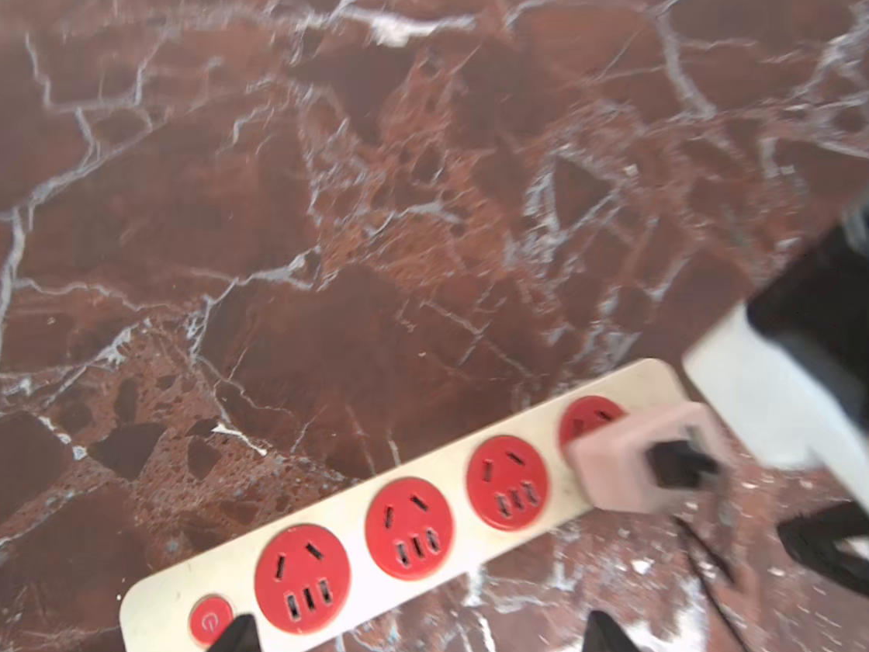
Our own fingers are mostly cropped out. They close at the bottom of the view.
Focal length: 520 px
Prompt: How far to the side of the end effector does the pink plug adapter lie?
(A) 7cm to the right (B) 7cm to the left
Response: A

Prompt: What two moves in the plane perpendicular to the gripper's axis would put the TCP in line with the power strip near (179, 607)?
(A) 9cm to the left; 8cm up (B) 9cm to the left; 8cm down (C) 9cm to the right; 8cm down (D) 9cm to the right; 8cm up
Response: B

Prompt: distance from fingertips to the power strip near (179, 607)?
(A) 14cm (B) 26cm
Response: A

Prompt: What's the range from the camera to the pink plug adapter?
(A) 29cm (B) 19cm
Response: B

